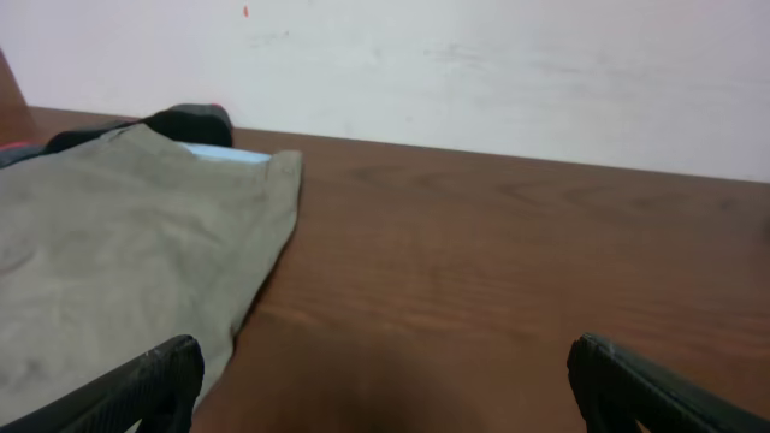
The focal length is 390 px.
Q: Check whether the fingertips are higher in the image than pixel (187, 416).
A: Yes.
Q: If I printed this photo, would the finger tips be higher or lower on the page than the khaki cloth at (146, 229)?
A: Lower.
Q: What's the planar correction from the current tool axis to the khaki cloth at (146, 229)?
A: 209 mm to the left and 85 mm down.
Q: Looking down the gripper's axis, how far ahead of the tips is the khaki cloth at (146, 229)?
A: About 225 mm.
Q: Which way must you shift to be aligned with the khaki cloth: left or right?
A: Left.
